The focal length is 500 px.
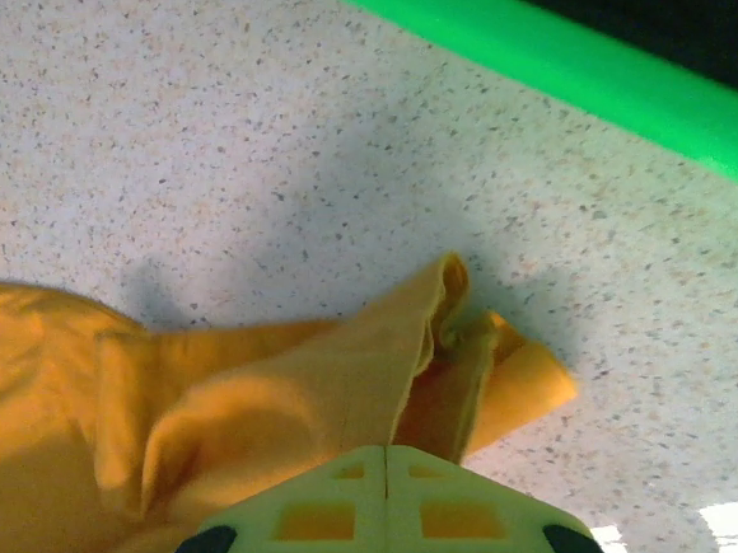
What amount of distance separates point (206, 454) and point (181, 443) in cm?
1.4

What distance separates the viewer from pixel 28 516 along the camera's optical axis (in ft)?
0.965

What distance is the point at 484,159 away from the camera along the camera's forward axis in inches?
8.76

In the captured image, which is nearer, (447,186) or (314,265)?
(447,186)

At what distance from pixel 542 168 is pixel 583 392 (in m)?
0.101

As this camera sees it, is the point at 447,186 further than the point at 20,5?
No

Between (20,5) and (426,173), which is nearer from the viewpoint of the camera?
(426,173)

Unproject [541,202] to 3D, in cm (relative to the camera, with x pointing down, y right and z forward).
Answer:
(-3.2, 7.5, 21.7)

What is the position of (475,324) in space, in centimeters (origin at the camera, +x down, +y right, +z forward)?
(2.2, 4.8, 22.2)

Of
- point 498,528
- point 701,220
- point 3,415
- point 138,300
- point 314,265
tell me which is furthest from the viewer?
point 3,415

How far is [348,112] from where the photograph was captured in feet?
0.783

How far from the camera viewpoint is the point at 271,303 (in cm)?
25.9

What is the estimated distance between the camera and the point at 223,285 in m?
0.266

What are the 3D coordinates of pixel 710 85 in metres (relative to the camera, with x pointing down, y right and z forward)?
(-0.045, 0.081, 0.117)

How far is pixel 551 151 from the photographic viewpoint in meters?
0.214

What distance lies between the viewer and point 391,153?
234 mm

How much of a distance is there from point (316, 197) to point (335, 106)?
0.146ft

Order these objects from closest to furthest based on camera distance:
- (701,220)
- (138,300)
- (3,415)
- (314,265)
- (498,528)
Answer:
1. (498,528)
2. (701,220)
3. (314,265)
4. (138,300)
5. (3,415)

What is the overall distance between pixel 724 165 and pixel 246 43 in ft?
0.717

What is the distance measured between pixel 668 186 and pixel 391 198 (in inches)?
4.65

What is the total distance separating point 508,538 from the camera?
0.060 metres

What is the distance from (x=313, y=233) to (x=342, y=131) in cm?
5.1

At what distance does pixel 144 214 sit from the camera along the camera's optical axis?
27.7cm
